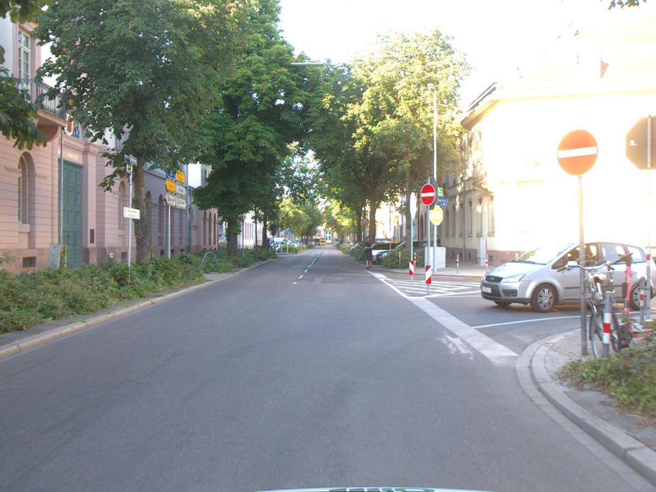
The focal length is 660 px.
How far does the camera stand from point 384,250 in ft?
129

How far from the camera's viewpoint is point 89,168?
103 ft

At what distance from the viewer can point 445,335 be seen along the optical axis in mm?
10418

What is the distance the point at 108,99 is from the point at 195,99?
194 inches

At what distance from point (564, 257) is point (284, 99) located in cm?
2347

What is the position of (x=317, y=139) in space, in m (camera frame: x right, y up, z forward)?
(-0.58, 5.53, 35.97)

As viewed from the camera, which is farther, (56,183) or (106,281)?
(56,183)

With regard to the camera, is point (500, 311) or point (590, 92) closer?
point (500, 311)

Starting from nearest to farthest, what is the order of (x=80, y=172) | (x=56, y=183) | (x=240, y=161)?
(x=56, y=183) < (x=80, y=172) < (x=240, y=161)

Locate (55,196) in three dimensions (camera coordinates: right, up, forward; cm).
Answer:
(-1076, 186, 2647)

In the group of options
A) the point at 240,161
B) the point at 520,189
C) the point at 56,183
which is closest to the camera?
the point at 56,183

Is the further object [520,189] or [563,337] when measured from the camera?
[520,189]

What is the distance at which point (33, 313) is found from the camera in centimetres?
1211

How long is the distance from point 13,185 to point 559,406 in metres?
21.6

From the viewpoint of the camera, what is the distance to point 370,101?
110ft

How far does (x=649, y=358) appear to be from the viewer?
6056 millimetres

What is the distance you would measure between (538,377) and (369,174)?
130 ft

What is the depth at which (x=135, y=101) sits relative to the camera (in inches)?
823

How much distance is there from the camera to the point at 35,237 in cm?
2471

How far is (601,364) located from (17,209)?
70.7 ft

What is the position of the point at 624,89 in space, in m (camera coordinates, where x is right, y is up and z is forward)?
(14.23, 7.14, 31.35)

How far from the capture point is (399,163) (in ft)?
109

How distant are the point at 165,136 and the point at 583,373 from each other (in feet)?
47.8
